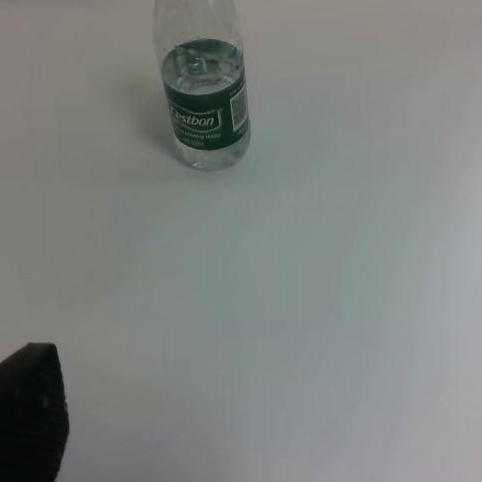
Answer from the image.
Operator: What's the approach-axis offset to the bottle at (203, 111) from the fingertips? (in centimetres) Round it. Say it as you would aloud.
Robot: thirty-two centimetres
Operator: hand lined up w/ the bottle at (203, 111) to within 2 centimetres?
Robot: nope
